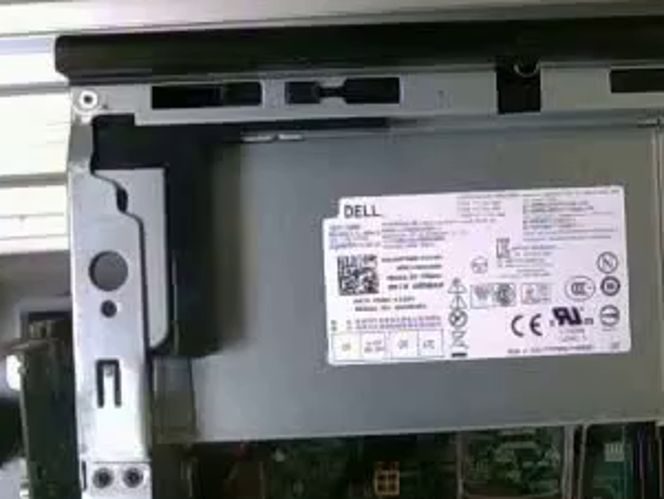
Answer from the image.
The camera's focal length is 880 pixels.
The distance from the camera to the spot at [336, 341] is 222 millimetres.
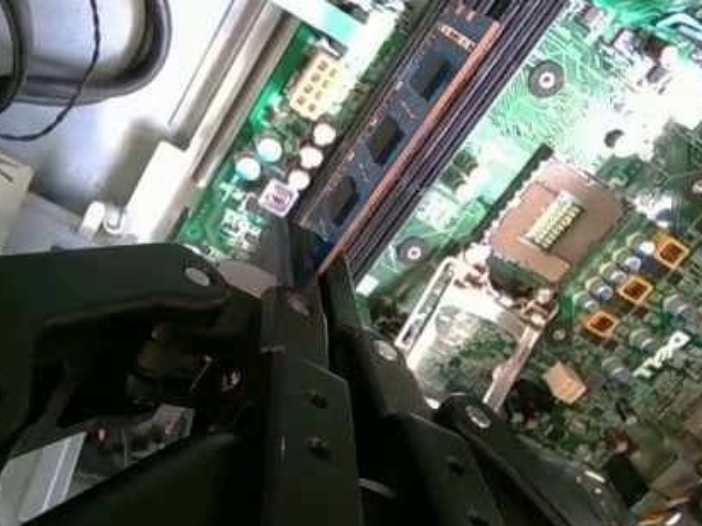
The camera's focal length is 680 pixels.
The distance from the camera to the spot at [299, 429] is 81 millimetres.
